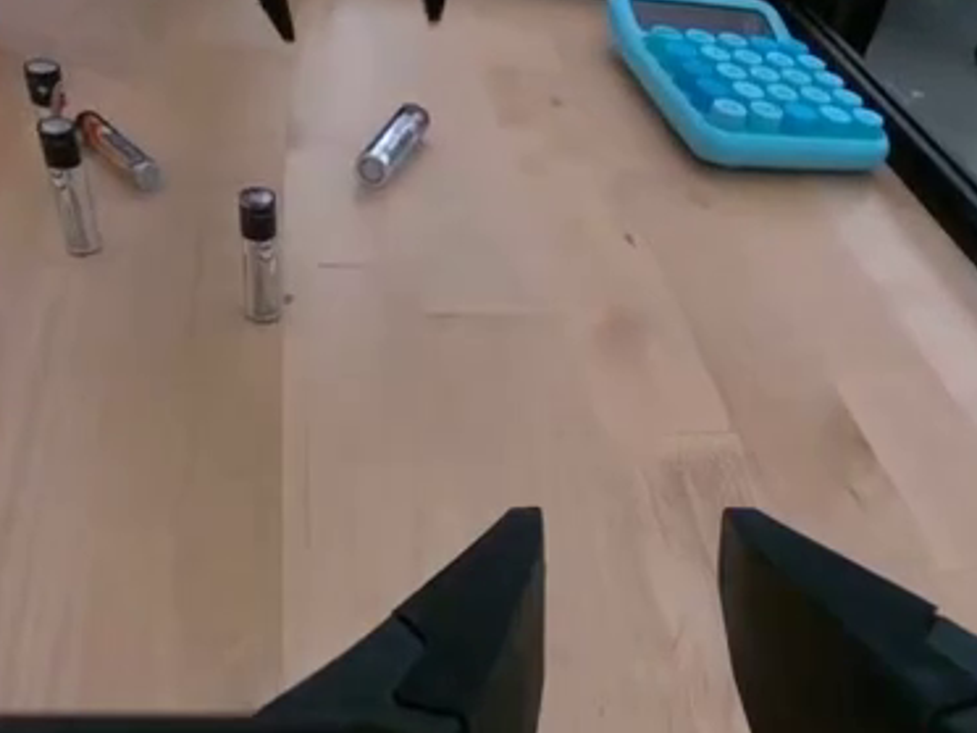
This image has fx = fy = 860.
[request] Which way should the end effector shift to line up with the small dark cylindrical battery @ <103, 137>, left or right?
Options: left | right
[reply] left
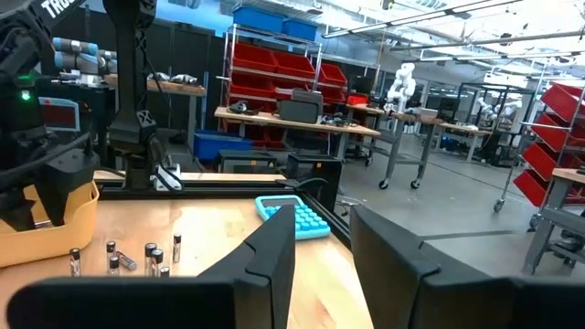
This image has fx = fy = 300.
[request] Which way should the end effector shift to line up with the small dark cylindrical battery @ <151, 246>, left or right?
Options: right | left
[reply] left
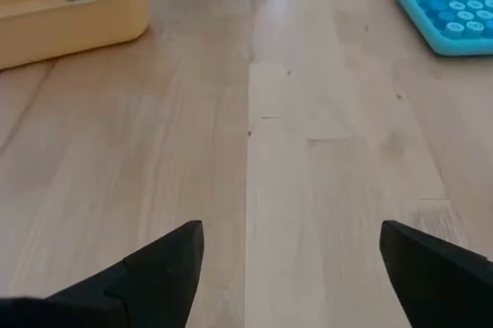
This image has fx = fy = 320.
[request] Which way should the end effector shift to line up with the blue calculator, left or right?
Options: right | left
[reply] right
